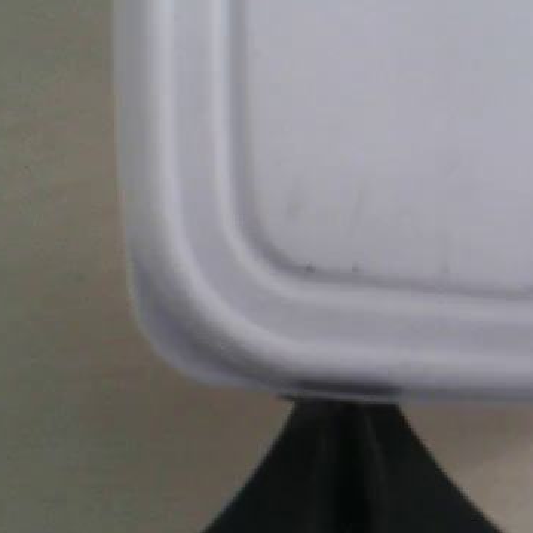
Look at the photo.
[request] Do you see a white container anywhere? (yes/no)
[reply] yes
